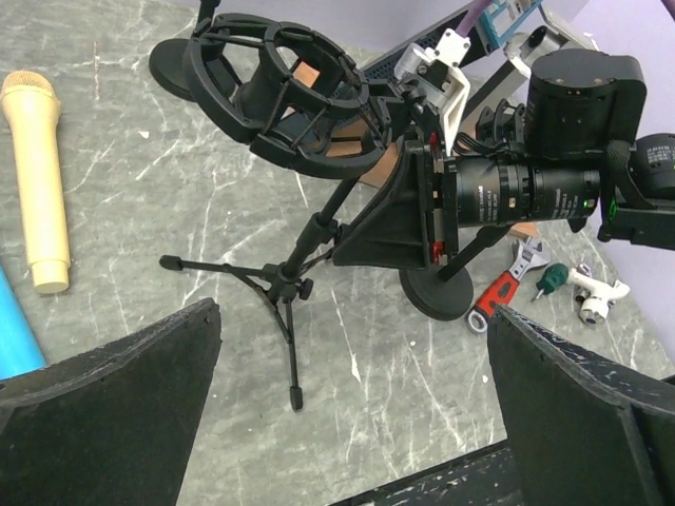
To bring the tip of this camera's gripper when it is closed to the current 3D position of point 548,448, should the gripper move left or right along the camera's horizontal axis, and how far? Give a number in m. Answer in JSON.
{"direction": "right", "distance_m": 0.039}

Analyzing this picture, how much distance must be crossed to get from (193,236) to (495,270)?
428 mm

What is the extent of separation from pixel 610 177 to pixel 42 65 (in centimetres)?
59.7

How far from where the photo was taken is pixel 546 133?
0.298 metres

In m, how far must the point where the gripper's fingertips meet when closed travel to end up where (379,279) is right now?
0.425

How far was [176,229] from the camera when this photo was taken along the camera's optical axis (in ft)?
1.629

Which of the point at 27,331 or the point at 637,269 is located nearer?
the point at 27,331

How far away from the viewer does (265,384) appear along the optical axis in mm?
445

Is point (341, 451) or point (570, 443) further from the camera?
point (341, 451)

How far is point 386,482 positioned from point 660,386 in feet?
1.356

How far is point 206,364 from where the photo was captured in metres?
0.139

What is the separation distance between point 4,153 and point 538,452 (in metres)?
0.541

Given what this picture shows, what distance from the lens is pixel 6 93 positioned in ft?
1.501

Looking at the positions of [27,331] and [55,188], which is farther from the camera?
[55,188]

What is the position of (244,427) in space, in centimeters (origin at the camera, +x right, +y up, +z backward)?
(-8.4, -15.8, -41.7)

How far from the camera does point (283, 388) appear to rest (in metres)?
0.451

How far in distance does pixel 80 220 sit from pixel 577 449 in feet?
1.592

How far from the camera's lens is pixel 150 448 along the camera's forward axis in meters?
0.105

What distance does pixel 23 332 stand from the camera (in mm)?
370

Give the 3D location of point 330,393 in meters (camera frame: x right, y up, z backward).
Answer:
(-0.006, -0.144, -0.466)

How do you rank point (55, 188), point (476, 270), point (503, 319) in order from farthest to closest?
point (476, 270) → point (55, 188) → point (503, 319)

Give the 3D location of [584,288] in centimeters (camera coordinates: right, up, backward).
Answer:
(39.6, -5.6, -69.8)

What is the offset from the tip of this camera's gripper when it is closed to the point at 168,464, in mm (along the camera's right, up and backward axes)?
(-47, -33, 35)

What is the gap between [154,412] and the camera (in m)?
0.107

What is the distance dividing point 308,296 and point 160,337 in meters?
0.371

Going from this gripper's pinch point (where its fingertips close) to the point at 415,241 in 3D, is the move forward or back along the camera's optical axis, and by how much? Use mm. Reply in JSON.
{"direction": "forward", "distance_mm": 204}

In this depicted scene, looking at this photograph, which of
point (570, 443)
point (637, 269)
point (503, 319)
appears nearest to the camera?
point (570, 443)
